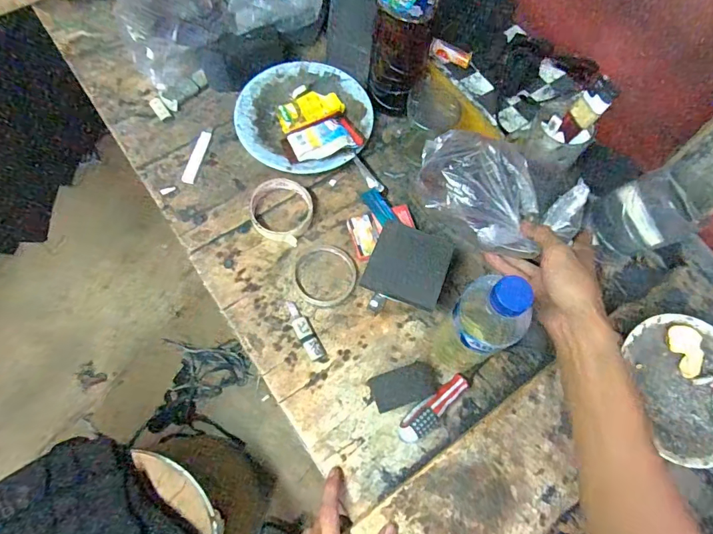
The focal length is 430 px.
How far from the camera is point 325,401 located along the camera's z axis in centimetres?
52.7

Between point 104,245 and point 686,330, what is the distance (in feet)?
5.178

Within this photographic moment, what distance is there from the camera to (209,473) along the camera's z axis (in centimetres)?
126.2

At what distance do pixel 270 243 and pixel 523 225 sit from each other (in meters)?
0.330

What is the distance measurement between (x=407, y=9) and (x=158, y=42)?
0.357 metres

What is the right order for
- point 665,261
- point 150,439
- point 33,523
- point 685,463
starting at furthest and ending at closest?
point 150,439 → point 33,523 → point 665,261 → point 685,463

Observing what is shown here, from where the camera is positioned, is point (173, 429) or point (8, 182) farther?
point (8, 182)

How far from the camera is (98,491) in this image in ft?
2.657

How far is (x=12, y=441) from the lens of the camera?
4.109ft

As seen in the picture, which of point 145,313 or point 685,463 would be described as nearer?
point 685,463

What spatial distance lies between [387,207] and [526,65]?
324mm

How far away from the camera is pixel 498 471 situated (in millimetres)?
483

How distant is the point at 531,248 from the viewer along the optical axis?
441 mm

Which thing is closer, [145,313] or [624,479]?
[624,479]

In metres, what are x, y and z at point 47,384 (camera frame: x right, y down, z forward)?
(-0.884, 0.338, 1.298)

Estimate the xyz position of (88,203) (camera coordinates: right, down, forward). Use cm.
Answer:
(-92.8, -22.2, 156.2)

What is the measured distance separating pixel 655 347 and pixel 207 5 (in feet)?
2.606

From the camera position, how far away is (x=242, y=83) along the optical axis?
2.213 ft

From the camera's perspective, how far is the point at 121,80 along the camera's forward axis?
2.227 feet

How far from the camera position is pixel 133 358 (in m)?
1.369

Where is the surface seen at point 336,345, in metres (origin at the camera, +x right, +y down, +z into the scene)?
(-0.024, 0.100, 0.552)

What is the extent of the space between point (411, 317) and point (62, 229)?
56.39 inches

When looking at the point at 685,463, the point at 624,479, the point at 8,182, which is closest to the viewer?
the point at 624,479
